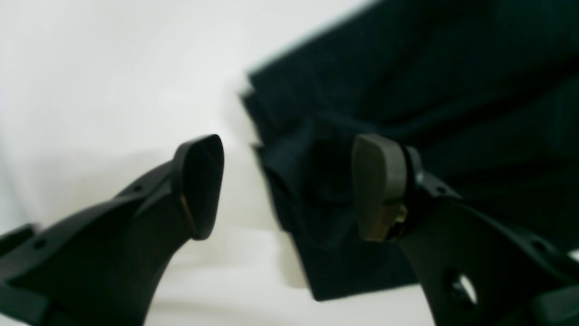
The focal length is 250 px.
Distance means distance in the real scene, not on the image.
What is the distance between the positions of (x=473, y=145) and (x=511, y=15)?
73mm

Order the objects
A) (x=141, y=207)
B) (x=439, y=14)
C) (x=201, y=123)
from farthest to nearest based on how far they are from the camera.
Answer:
(x=201, y=123) → (x=439, y=14) → (x=141, y=207)

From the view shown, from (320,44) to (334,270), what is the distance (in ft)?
0.522

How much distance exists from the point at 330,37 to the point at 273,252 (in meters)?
0.164

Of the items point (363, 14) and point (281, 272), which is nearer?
point (363, 14)

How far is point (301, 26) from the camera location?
6.13 inches

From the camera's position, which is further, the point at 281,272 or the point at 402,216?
the point at 281,272

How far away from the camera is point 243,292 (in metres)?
0.221

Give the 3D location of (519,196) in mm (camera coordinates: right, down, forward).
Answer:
(146, 20, 157)

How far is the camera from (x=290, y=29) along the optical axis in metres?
0.158

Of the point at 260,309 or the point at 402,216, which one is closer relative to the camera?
the point at 402,216

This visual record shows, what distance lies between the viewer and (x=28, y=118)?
0.252 m

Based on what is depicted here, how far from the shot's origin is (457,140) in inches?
6.22

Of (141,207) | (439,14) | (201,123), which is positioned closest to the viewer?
(141,207)

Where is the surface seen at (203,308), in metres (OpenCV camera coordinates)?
(-0.090, 0.141, 0.242)

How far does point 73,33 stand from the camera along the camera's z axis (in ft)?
0.706

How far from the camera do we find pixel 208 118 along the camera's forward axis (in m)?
0.191

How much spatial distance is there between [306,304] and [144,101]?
0.715 feet

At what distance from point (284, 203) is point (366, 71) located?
0.348 feet

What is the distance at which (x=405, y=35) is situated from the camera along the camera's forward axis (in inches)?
5.59

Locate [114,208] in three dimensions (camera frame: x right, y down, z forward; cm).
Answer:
(-4.5, 1.1, 6.2)

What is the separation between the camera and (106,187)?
0.796 feet

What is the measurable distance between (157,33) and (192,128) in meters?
0.076
